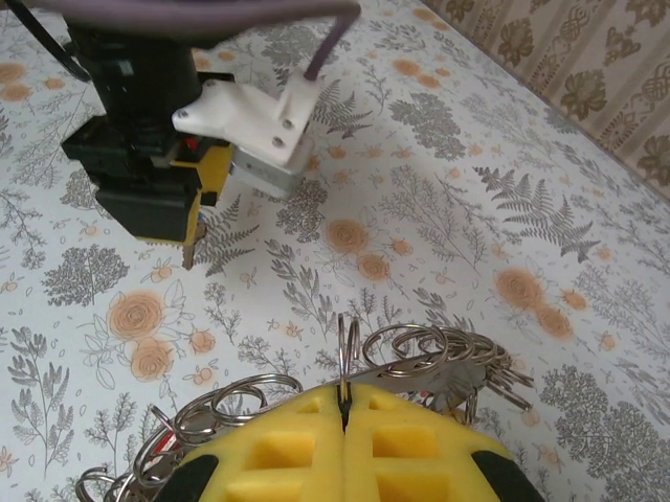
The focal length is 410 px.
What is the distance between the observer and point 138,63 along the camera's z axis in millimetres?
201

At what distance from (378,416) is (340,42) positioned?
0.626 metres

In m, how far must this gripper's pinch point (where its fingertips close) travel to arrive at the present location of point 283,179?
0.174

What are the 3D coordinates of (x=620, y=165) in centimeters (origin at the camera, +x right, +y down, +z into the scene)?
(36.8, -11.1, 52.8)

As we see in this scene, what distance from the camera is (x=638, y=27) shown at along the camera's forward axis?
497 mm

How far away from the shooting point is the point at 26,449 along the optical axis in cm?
26.0

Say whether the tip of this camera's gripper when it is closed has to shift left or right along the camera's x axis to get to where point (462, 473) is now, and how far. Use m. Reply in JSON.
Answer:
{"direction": "right", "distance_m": 0.017}

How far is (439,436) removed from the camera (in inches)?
2.69

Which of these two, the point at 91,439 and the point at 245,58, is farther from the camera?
the point at 245,58

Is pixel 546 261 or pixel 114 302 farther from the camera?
pixel 546 261

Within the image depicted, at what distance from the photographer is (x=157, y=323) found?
1.047 ft

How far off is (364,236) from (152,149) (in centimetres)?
22.5

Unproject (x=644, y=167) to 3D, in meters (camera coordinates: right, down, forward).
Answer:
(0.411, -0.111, 0.542)

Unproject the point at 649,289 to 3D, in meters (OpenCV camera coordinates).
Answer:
(0.319, 0.039, 0.414)

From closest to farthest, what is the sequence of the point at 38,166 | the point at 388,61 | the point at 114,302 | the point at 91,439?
the point at 91,439, the point at 114,302, the point at 38,166, the point at 388,61

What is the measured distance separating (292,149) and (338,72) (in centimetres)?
37.3

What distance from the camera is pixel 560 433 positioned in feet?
1.035

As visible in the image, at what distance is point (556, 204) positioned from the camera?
46.7cm

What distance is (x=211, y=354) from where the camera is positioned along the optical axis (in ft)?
1.025

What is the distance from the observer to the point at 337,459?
0.063 metres

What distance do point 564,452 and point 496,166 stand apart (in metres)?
0.313

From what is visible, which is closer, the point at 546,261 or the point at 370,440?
the point at 370,440

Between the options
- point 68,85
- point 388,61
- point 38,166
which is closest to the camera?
point 38,166

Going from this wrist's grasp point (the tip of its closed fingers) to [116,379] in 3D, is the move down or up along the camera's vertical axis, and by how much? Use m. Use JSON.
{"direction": "down", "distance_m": 0.057}

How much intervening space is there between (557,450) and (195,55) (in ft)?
1.911

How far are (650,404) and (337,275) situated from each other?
28.6cm

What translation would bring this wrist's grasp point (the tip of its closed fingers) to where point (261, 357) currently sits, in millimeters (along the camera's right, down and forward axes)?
(-61, 47, 223)
